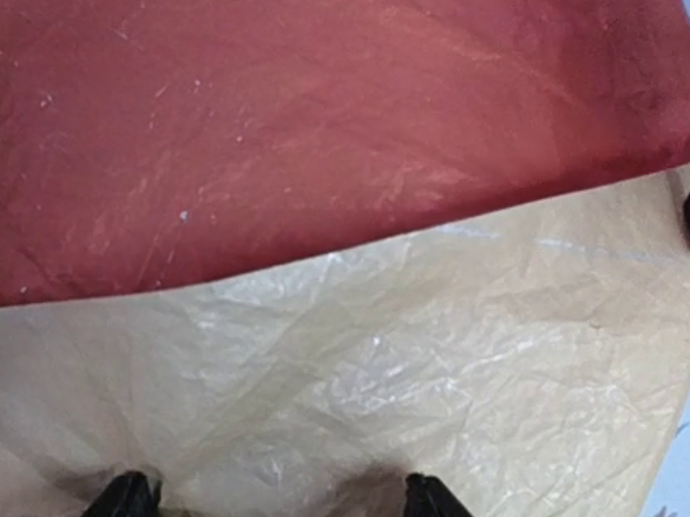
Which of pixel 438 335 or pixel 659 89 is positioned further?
pixel 659 89

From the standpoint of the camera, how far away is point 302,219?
4.65 inches

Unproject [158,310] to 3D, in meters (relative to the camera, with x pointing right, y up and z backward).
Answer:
(-0.034, -0.010, -0.098)

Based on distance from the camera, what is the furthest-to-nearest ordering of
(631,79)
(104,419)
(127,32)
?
(631,79) > (127,32) > (104,419)

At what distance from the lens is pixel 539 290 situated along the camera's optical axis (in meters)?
0.116

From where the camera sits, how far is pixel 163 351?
96 millimetres

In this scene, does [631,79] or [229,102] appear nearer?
[229,102]

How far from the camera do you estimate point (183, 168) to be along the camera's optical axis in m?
0.115

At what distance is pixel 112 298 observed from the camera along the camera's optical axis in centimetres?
9.7

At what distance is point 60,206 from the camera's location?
10.8 cm

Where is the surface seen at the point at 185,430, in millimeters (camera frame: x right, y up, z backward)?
(-27, -31, -93)

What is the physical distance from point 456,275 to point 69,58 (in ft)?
0.328

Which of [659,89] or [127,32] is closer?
[127,32]

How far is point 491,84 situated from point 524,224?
3.8 cm

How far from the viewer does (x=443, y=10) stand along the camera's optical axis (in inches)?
5.36

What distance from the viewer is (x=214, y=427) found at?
0.094 m

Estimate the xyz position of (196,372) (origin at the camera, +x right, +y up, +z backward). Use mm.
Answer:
(-26, -21, -96)

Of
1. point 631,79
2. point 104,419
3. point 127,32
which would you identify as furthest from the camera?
point 631,79

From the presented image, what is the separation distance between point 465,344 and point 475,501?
3.2 centimetres

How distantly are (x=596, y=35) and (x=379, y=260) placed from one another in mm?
101

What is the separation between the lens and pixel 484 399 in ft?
0.357

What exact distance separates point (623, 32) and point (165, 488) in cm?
17.0

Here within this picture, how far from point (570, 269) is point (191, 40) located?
0.103 metres
